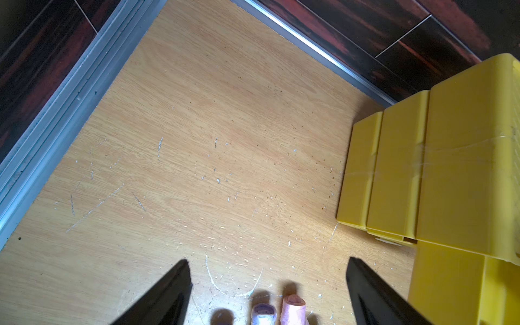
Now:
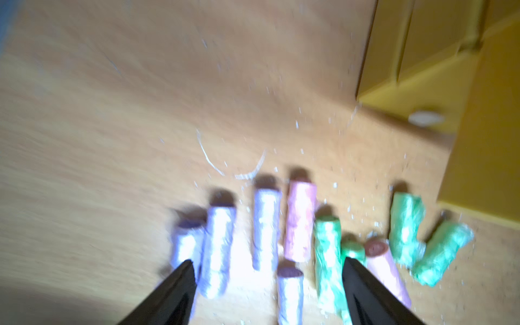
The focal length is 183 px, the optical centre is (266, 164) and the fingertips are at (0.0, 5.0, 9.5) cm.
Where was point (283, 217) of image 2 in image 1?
out of view
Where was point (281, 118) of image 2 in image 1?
[276, 239]
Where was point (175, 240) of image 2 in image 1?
out of view
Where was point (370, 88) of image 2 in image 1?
[346, 221]
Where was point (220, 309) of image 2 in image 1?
out of view
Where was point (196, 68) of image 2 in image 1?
[210, 201]
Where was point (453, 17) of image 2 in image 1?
[399, 212]
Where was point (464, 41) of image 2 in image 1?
[406, 236]
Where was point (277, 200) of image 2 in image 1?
[272, 321]
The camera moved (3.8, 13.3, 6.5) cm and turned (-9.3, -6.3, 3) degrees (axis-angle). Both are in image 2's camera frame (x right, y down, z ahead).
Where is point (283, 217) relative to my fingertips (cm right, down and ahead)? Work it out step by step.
Same point in image 1: out of view, so can't triangulate
Estimated depth ≈ 27.6 cm
Right of the camera ≈ 2.6 cm
Down from the camera ≈ 7.5 cm
Offset = (right, down, depth) - fingertips = (2.6, 7.5, 27.6) - (0.0, 5.0, 9.5) = (2.6, 2.5, 18.1) cm
Would the fingertips close on that exact spot? no
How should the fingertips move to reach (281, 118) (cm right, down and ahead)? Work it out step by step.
Same point in image 1: (276, 239)
Lens distortion: small, but non-square pixels can throw off triangulation
Estimated depth ≈ 27.2 cm
Right of the camera ≈ 2.2 cm
Down from the camera ≈ -6.4 cm
Offset = (right, down, depth) - fingertips = (2.2, -6.4, 27.2) - (0.0, 5.0, 9.5) = (2.2, -11.4, 17.7) cm
Would the fingertips close on that exact spot? no
